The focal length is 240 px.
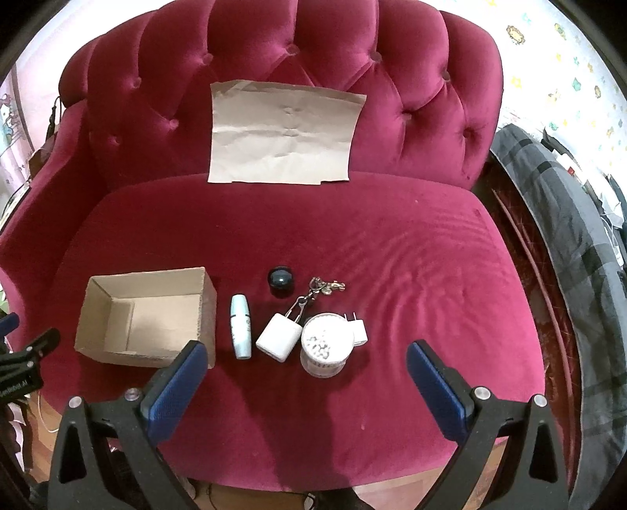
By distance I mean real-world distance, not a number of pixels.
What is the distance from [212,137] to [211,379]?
18.18 inches

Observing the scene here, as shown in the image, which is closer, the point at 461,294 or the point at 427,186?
the point at 461,294

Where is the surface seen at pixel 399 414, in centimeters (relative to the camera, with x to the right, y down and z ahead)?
(11.9, 18.9, 26.5)

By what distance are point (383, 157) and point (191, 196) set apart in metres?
0.439

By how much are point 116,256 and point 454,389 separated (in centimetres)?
52.6

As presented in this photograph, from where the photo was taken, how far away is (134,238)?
0.385m

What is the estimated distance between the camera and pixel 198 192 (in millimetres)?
459

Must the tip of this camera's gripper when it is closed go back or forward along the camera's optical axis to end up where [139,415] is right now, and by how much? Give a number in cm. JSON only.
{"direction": "back", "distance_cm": 7.3}

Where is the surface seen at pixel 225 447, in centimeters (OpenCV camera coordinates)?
(-10.6, 22.1, 23.0)

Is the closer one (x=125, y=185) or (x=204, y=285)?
(x=204, y=285)

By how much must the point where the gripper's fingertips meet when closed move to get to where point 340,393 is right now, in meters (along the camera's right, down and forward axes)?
(0.038, 0.119, 0.151)

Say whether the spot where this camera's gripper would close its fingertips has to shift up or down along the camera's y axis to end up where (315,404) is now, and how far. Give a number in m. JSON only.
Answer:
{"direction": "down", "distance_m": 0.130}

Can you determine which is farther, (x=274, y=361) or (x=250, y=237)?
(x=250, y=237)

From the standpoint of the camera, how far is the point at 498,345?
1.026 feet

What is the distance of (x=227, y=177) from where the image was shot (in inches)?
18.53

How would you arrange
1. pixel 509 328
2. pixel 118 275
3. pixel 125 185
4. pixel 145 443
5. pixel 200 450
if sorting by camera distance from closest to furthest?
1. pixel 145 443
2. pixel 200 450
3. pixel 118 275
4. pixel 509 328
5. pixel 125 185

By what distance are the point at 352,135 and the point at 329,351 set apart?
17.57 inches

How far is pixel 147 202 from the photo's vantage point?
0.444 meters

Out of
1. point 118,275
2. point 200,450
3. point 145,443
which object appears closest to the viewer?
point 145,443

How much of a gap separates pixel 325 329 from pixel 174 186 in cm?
48.0

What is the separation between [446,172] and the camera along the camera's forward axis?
0.517 metres

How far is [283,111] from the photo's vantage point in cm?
40.6

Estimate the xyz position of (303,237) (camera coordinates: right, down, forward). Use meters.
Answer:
(-0.012, -0.056, 0.402)

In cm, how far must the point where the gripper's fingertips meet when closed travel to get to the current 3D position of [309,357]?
11.4

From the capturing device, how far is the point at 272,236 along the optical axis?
40.1cm

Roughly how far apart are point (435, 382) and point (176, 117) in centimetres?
62.2

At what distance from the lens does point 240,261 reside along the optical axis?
1.221ft
